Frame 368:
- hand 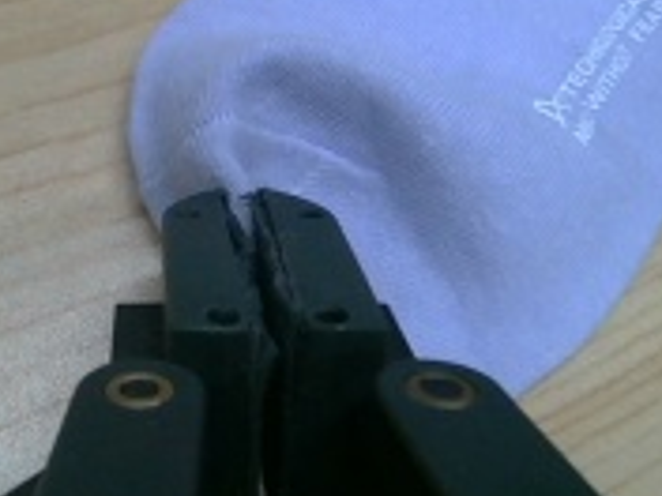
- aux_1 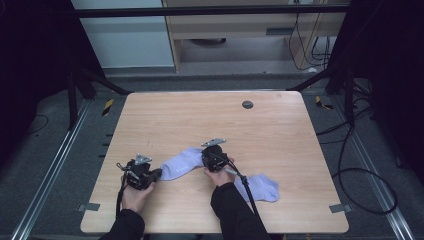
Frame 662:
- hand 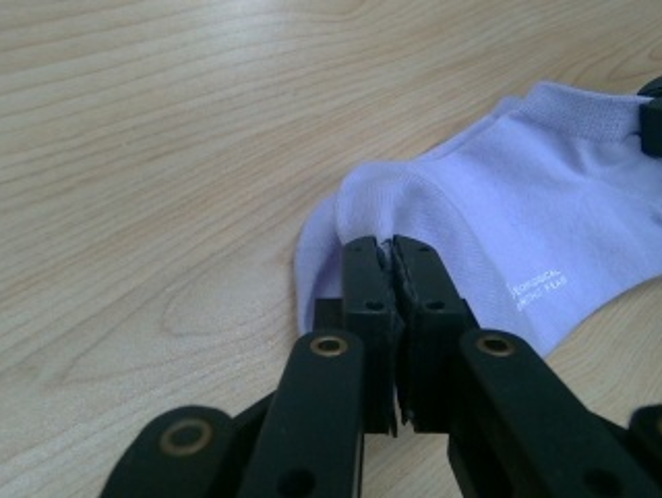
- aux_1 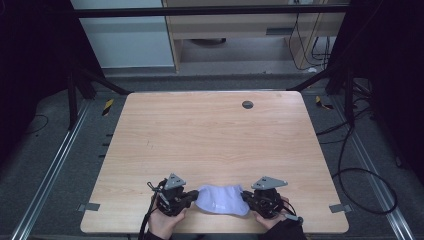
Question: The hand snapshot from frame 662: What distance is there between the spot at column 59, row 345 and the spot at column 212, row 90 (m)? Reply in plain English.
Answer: The distance is about 0.108 metres.

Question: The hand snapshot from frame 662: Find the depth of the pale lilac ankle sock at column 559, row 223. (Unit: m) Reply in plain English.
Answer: The depth is 0.179 metres.

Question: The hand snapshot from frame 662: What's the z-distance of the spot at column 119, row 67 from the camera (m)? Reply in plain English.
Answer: Its depth is about 0.173 metres.

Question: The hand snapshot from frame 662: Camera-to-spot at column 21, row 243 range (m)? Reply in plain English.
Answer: Maybe 0.135 metres.

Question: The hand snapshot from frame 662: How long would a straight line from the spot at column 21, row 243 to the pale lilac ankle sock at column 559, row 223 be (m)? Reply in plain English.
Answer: About 0.190 metres apart.

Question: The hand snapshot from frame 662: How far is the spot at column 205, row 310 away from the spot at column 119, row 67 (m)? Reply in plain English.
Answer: About 0.104 metres apart.

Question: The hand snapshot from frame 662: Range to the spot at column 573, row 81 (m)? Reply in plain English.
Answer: Roughly 0.238 metres.

